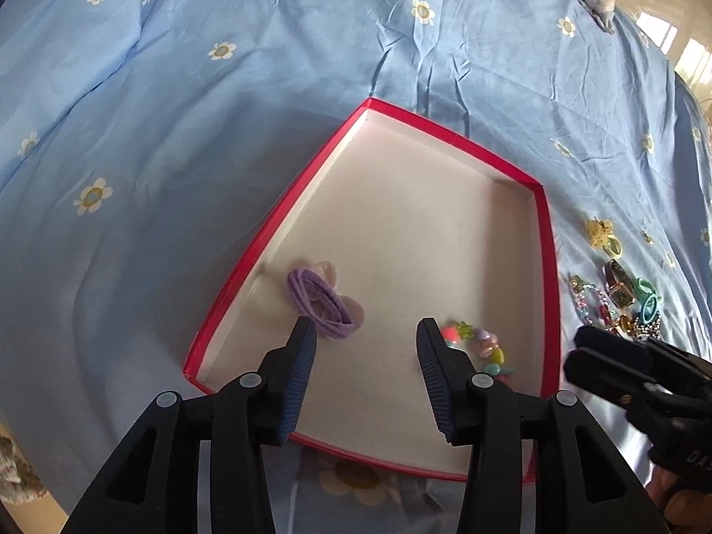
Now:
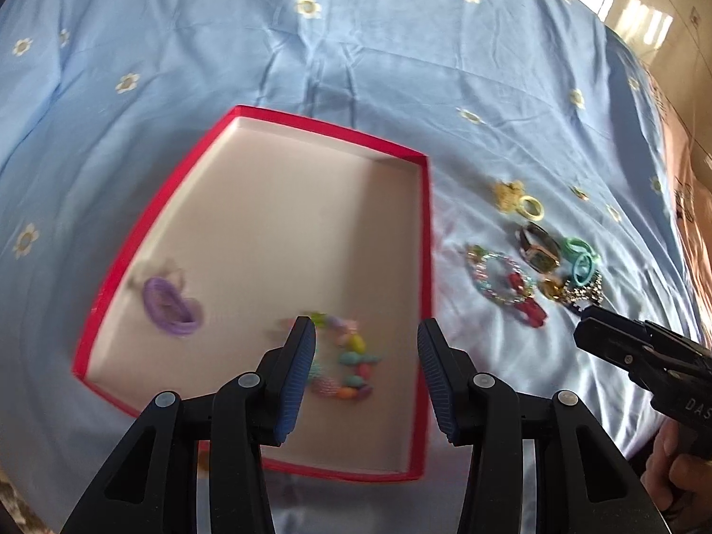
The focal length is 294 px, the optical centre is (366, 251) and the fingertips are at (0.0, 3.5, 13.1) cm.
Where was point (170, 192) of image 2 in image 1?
[310, 177]
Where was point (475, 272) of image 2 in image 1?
[576, 300]
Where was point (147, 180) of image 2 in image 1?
[263, 155]
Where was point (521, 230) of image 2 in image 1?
[607, 266]
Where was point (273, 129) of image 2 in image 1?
[403, 130]
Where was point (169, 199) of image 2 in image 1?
[308, 184]
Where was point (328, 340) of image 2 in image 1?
[473, 351]
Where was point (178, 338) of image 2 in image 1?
[332, 340]
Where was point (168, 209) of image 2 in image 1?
[305, 194]
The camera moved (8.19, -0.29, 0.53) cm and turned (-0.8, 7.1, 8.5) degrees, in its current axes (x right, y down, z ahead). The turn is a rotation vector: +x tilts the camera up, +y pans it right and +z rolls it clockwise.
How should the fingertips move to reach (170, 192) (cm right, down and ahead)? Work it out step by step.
In image 1: (310, 177)
Lens distortion: too large to triangulate
Estimated depth ≈ 19.0 cm
Right of the camera ≈ -15.4 cm
Down from the camera ≈ -4.6 cm
Offset = (right, down, depth) − fingertips = (-15.4, -4.6, 19.0) − (0.0, 3.5, 13.1) = (-15.4, -8.1, 5.9) cm
Between the fingers? no
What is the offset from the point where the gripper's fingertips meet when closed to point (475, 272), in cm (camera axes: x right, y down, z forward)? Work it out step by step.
In image 1: (576, 300)
Lens distortion: too large to triangulate
Estimated depth ≈ 24.7 cm
Right of the camera ≈ 9.6 cm
Down from the camera ≈ 1.9 cm
Offset = (right, down, depth) − fingertips = (9.6, 1.9, 24.7) − (0.0, 3.5, 13.1) = (9.6, -1.6, 11.6) cm
Between the fingers? no
